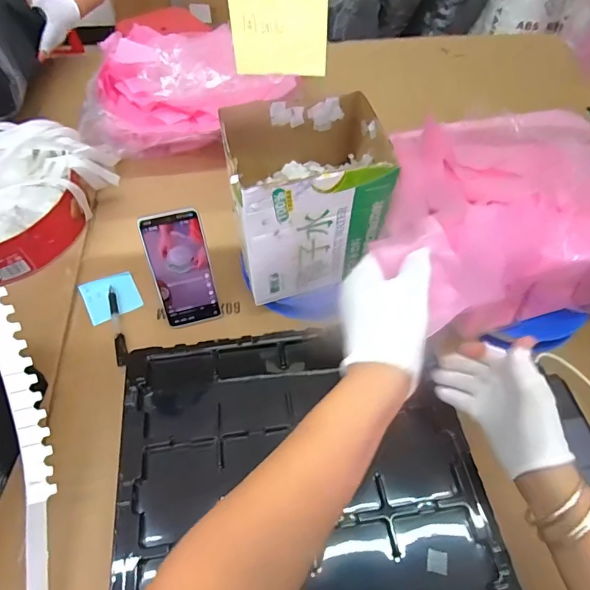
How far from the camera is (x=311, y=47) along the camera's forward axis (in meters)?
0.354

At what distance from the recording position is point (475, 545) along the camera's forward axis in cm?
43.0

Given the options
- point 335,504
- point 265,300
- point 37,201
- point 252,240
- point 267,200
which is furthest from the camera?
point 37,201

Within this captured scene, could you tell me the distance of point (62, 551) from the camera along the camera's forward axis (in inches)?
18.08

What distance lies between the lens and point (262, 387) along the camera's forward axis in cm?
51.7

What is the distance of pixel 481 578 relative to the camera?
0.413m

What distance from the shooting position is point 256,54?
360mm

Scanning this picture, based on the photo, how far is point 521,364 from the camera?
1.294ft

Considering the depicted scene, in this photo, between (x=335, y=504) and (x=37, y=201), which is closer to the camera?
(x=335, y=504)

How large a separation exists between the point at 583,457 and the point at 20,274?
791 mm

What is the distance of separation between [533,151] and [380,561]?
525 mm

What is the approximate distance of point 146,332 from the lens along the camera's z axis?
2.031 ft

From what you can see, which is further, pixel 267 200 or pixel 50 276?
pixel 50 276

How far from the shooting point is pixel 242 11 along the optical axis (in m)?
0.338

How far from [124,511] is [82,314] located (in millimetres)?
313

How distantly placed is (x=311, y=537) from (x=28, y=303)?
553mm

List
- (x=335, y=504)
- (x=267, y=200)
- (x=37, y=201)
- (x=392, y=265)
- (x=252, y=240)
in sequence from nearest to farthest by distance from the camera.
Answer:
(x=335, y=504), (x=392, y=265), (x=267, y=200), (x=252, y=240), (x=37, y=201)

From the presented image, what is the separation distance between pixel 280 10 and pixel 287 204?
181 millimetres

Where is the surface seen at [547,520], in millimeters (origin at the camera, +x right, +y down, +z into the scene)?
(219, 196, 377)

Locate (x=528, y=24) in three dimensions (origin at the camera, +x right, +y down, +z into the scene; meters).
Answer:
(1.104, -1.277, 2.058)

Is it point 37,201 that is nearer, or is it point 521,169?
point 521,169

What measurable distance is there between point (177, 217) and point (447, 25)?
2268mm

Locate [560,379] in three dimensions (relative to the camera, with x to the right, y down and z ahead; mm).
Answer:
(328, 105, 538)
